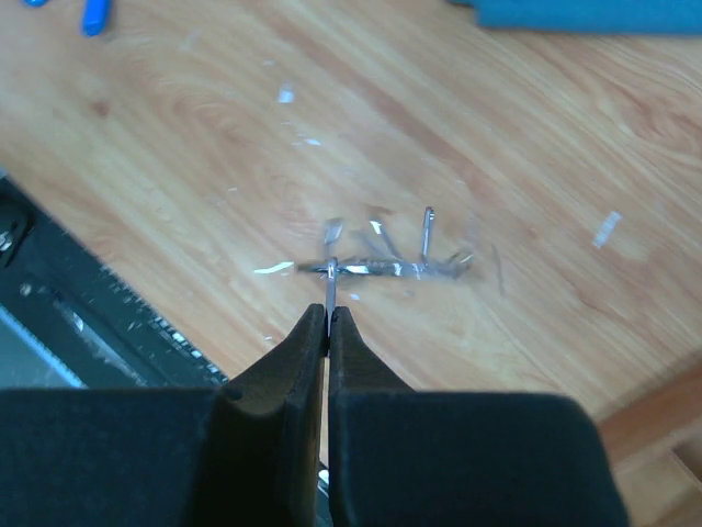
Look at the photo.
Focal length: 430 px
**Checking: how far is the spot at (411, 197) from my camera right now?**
Approximately 32.0 cm.

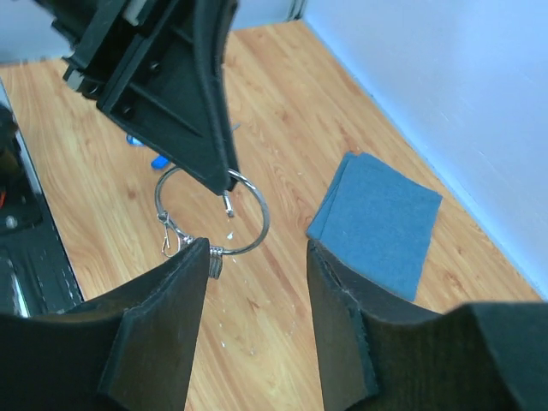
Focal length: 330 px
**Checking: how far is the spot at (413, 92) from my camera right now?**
Approximately 74.1 cm.

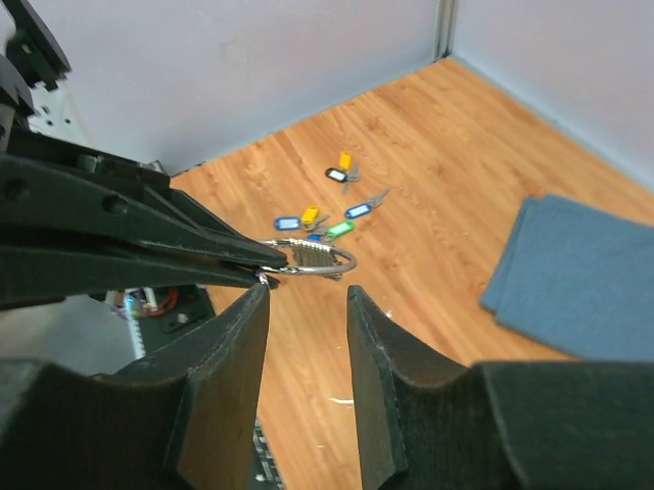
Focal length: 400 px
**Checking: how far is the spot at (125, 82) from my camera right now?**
Approximately 70.5 cm.

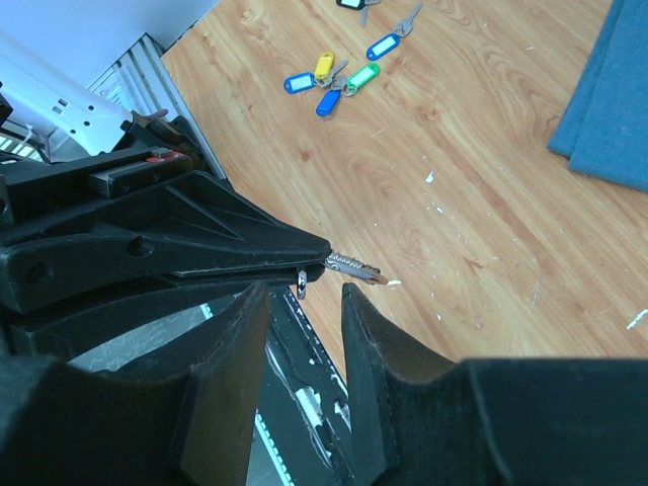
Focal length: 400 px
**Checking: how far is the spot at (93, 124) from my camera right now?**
Approximately 44.3 cm.

